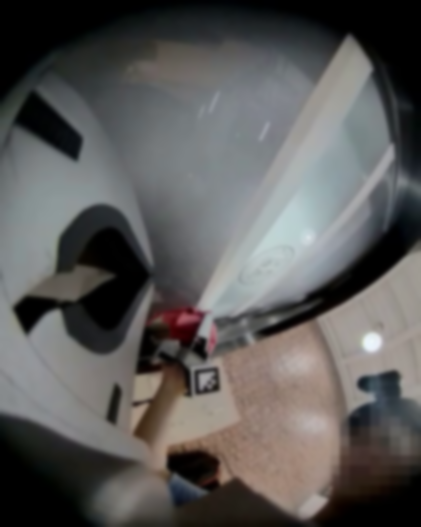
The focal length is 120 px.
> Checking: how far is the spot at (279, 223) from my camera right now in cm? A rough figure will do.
15 cm
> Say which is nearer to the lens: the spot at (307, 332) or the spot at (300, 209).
the spot at (300, 209)
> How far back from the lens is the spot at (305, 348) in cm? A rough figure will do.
235 cm
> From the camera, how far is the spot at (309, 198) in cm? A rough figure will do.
12 cm
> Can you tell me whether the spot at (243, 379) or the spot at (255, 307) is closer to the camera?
the spot at (255, 307)
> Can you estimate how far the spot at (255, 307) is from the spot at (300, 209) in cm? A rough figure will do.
51 cm
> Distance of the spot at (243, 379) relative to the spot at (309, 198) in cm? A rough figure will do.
246 cm
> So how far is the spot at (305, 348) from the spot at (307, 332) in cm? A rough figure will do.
48 cm
